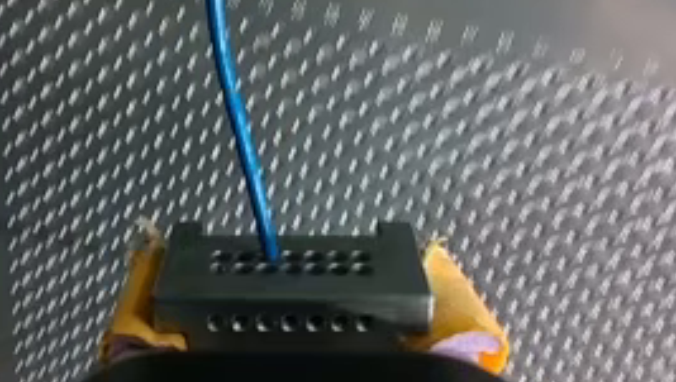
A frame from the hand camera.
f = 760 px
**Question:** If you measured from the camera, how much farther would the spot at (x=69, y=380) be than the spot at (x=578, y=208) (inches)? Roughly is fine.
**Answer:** 5 inches.

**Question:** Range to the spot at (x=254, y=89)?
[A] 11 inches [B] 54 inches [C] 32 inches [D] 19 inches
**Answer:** [D] 19 inches

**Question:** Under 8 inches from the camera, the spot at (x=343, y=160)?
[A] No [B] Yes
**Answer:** [A] No

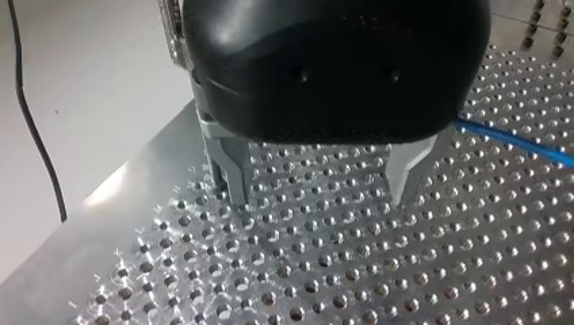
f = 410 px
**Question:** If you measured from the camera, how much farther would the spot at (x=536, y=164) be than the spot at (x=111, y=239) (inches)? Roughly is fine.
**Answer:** 2 inches.

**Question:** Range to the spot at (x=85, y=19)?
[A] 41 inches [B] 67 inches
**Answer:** [B] 67 inches

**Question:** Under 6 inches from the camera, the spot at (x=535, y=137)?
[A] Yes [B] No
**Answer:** [B] No

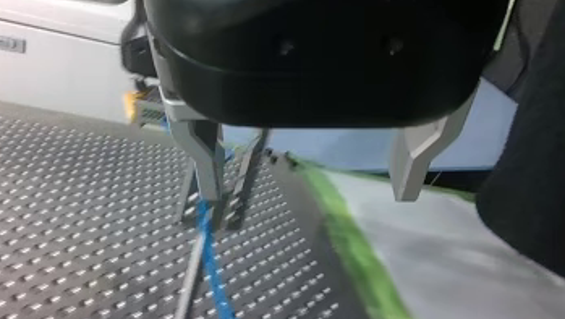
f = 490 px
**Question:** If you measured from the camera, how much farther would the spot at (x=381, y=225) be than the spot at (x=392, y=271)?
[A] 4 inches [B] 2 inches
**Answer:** [A] 4 inches

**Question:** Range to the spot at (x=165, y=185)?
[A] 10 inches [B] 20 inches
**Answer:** [B] 20 inches

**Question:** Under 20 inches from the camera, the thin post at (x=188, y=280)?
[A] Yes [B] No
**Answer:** [A] Yes

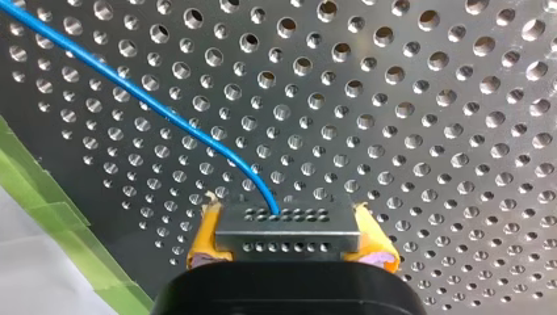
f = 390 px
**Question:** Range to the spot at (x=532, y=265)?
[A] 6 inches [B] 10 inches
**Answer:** [B] 10 inches

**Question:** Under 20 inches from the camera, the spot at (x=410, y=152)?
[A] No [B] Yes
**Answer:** [B] Yes

